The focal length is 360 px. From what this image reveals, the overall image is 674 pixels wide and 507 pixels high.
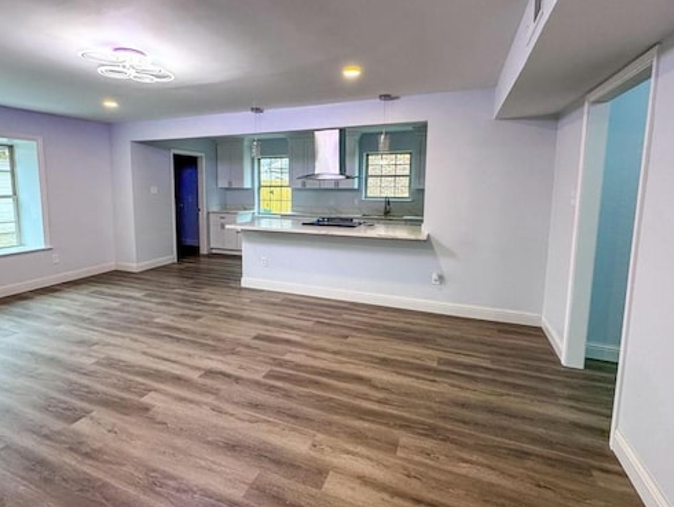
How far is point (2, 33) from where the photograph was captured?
6.52 feet

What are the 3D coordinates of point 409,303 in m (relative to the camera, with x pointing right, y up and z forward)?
(0.79, -0.55, 4.20)

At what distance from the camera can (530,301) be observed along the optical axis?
12.6 feet

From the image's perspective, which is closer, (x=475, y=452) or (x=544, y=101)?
(x=475, y=452)

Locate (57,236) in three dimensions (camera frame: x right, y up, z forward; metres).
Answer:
(-3.96, 0.25, 4.70)

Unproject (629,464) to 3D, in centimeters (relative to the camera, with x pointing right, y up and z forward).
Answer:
(141, -102, 197)

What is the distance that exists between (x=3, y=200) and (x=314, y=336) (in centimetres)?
461

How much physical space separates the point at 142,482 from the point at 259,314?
7.28 feet

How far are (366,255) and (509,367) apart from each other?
6.04 ft

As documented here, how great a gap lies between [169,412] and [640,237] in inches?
110

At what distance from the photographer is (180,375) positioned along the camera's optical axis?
2655 mm

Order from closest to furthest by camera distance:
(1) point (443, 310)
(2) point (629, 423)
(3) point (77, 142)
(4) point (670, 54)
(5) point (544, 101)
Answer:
(4) point (670, 54) < (2) point (629, 423) < (5) point (544, 101) < (1) point (443, 310) < (3) point (77, 142)

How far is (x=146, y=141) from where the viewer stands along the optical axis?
17.1 ft

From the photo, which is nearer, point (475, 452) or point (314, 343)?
point (475, 452)

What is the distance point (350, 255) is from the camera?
4.35 meters

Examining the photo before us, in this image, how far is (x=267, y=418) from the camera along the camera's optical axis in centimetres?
224

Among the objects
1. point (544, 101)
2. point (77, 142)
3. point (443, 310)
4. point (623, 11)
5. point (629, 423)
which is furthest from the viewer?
point (77, 142)

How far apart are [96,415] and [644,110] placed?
14.2 feet

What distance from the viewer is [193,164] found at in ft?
22.7

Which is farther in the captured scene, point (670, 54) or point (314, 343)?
point (314, 343)

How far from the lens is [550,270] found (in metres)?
3.60

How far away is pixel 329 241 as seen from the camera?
4.40m

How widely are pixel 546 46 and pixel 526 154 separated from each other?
2.02 m
